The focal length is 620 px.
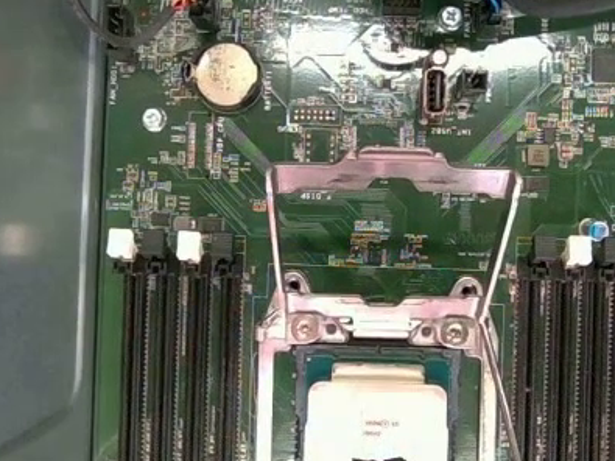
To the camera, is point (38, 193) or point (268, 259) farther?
point (268, 259)

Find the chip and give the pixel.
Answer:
[376,411]

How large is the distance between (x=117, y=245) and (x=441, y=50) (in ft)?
0.37

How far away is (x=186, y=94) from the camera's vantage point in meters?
0.20

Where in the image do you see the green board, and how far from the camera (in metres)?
[597, 142], 0.191 metres

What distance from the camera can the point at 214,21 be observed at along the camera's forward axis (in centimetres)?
19.8

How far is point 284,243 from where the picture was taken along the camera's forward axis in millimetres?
198

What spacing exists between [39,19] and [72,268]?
0.07 metres

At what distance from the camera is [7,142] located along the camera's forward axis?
0.15 metres

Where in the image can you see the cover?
(396, 168)

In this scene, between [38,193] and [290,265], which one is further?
[290,265]

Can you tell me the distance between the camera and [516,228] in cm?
19.3

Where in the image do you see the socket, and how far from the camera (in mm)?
(304, 435), 191 mm

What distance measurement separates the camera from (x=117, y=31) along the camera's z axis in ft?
0.64

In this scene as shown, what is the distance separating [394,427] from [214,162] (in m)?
0.10

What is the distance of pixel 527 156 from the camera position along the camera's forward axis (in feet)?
0.63

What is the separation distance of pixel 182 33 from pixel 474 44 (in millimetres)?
94

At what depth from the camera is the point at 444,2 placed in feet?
0.64

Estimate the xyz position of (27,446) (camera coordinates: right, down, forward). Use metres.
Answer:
(-0.074, 0.057, 0.167)

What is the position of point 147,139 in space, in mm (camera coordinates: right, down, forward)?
(-52, -29, 202)
